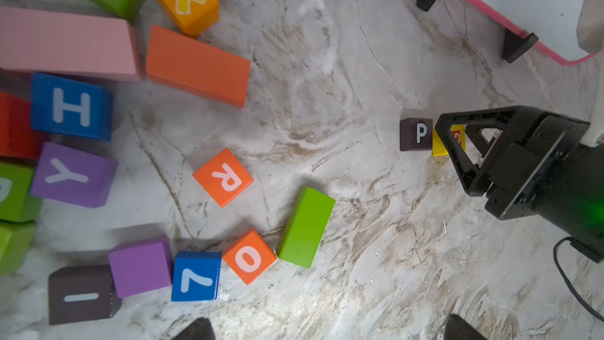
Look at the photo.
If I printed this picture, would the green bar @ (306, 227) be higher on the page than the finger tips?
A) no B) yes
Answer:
B
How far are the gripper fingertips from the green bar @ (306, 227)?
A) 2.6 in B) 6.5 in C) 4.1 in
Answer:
C
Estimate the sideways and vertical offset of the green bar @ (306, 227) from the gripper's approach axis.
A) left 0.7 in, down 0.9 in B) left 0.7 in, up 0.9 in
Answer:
A
